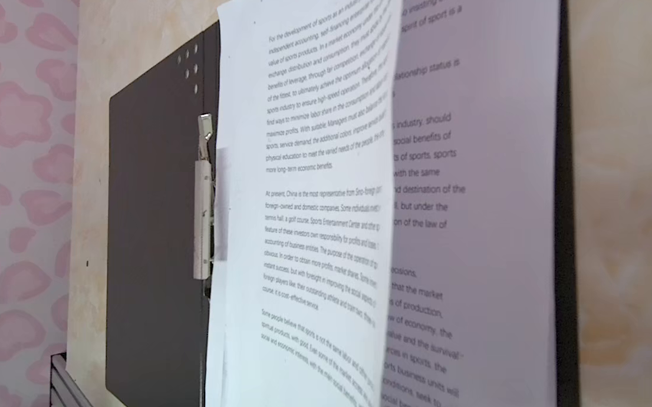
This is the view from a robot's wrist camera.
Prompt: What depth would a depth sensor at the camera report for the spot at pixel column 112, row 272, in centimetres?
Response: about 46.1 centimetres

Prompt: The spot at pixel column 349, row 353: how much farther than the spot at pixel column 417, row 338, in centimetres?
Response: about 2.8 centimetres

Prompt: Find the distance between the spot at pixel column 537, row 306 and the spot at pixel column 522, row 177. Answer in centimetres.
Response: about 4.0 centimetres

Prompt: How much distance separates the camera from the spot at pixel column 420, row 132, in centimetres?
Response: about 15.5 centimetres

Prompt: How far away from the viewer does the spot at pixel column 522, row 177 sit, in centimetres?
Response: about 12.5 centimetres

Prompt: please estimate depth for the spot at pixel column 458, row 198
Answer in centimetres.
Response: about 14.2 centimetres

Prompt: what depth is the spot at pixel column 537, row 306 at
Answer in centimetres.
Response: about 12.0 centimetres

